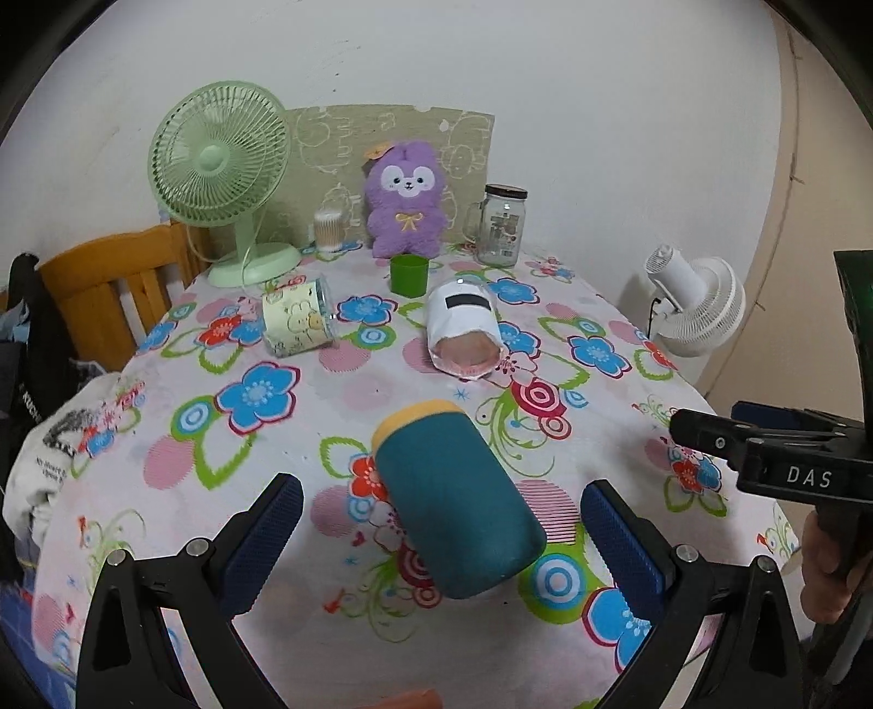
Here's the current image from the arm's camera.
**If the camera may only move in a straight line, which of the light green desk fan at (219,151) or the purple plush toy is the shorter trip to bump?**
The light green desk fan.

**Working left-to-right across the frame, which of the purple plush toy and the light green desk fan at (219,151) gets handled last, the purple plush toy or the light green desk fan at (219,151)?**
The purple plush toy.

**In image terms, which way, left or right, should the gripper shift to go from the white fan at (704,291) over to the purple plush toy?**
Left.

**To tow the light green desk fan at (219,151) toward the nearer side edge of the picture, do you pull it left?**
Yes.

**Would the light green desk fan at (219,151) need a longer hook than the purple plush toy to pull it in to the camera?**
No.

**If every pixel's x were replaced by width minus x, which side would the white fan at (704,291) land on, right or left?**
Left.

